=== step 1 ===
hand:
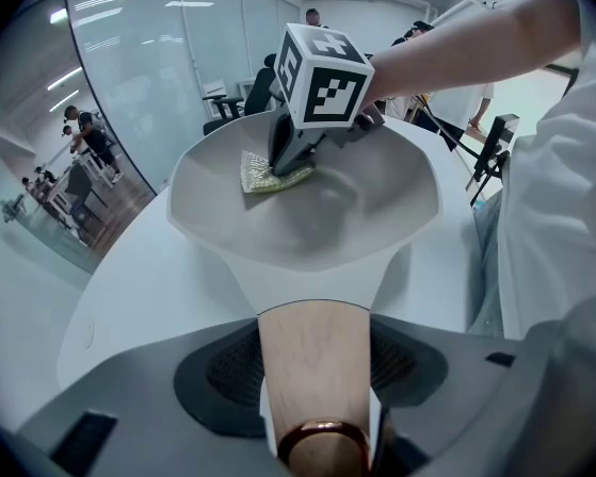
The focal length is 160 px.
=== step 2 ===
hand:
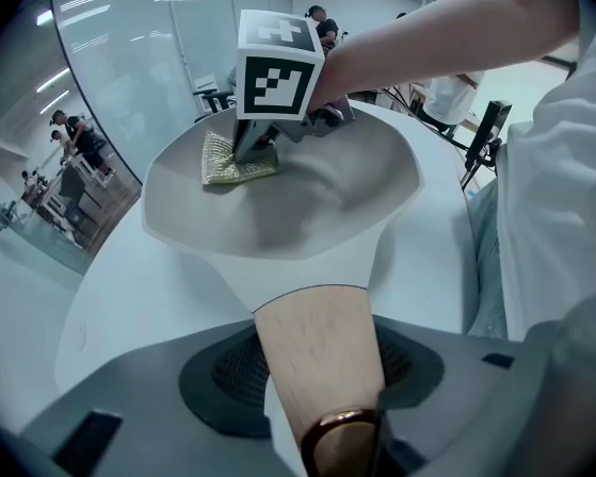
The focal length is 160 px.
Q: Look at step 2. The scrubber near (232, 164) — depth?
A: 23.2 cm
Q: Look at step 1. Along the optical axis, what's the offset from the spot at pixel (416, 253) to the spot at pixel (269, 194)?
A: 5.4 cm
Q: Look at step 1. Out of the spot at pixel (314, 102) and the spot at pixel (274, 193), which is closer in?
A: the spot at pixel (314, 102)
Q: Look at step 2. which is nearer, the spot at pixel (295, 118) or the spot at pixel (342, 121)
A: the spot at pixel (295, 118)
